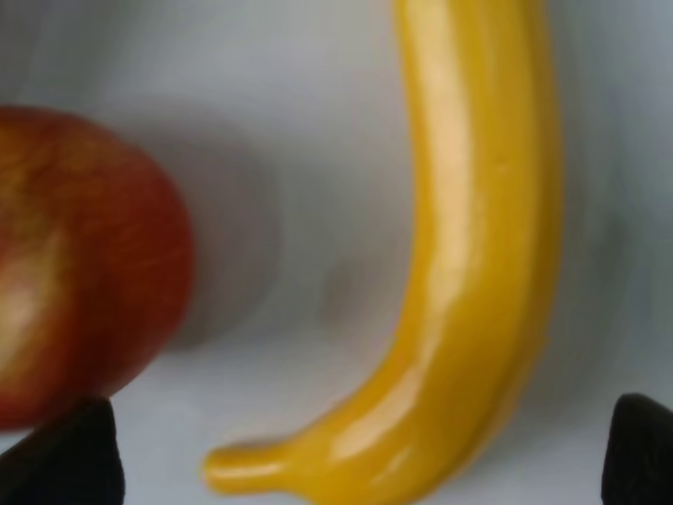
Say which is more distant from the camera: the spot at 640,325 or the spot at 66,276.
Answer: The spot at 640,325.
Find the distance between the spot at 614,217 and the camera.
Answer: Around 0.173 m.
What's the camera's distance to the spot at 334,397?
Answer: Around 0.194 m.
